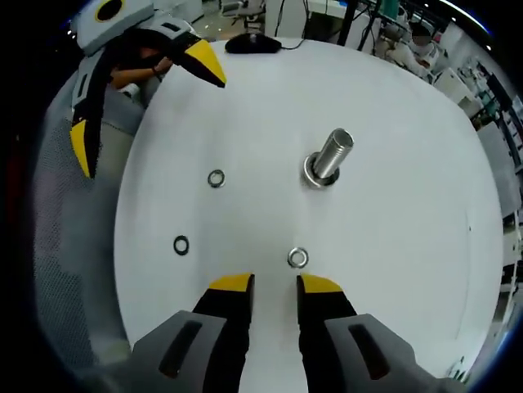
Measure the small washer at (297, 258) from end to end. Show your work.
Real size ≈ 1.9 cm
Endpoints: (297, 247), (297, 268)
Size in the image = 268 - 247 = 21 px
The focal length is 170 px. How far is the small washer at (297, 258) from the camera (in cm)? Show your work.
Distance = focal length · real size / size in the image = 170 · 1.9 / 21 = 15.4 cm
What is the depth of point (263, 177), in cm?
16.7
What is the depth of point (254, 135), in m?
0.182
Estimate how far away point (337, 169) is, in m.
0.152
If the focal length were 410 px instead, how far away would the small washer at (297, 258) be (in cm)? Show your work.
Distance = focal length · real size / size in the image = 410 · 1.9 / 21 = 37.1 cm
